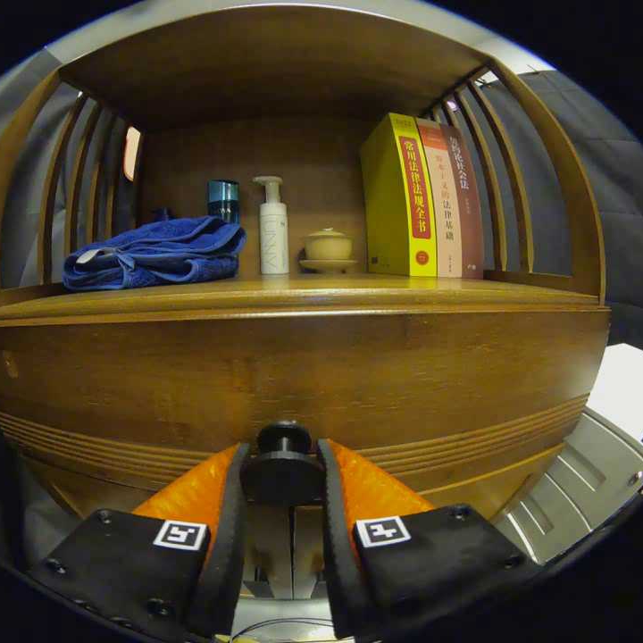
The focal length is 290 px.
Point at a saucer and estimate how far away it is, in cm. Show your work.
Pixel: (321, 264)
Endpoints: (303, 266), (352, 266)
Apparent size = 352 − 303 = 49 px
True size ≈ 7.4 cm
Depth = focal length × true size / apparent size = 290 × 7.4 / 49 = 43.8 cm
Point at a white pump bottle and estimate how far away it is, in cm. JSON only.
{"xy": [273, 211], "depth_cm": 42.6}
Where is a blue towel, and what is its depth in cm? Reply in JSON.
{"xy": [179, 251], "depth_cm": 24.7}
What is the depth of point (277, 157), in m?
0.456
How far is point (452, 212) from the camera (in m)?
0.306
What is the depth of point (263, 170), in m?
0.461
